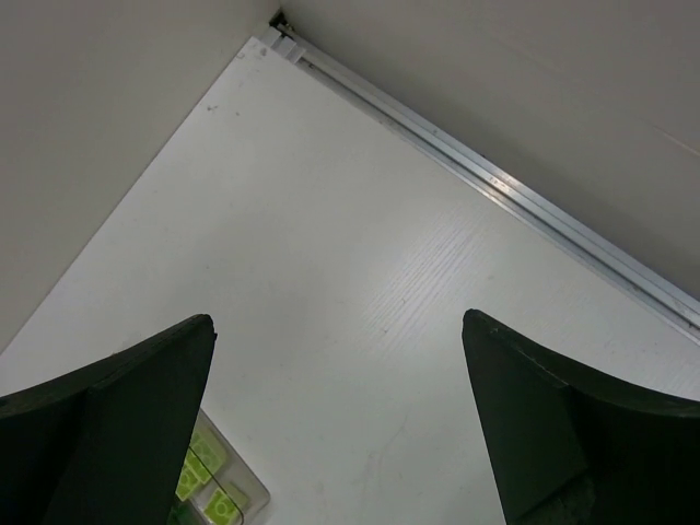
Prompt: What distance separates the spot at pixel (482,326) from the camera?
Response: 12.7 centimeters.

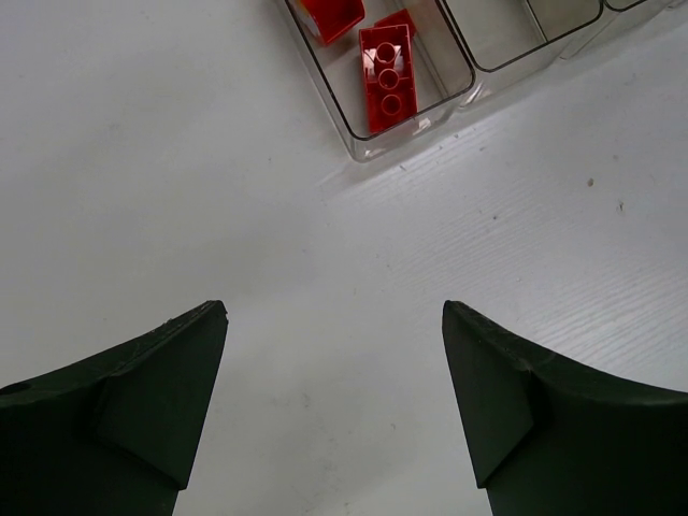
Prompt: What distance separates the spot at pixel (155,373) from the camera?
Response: 9.7 centimeters.

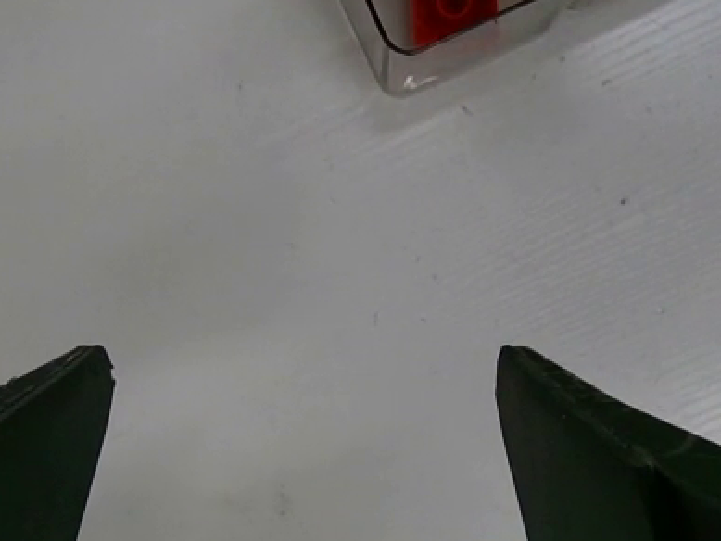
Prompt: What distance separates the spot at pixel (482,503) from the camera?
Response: 29.6 centimeters.

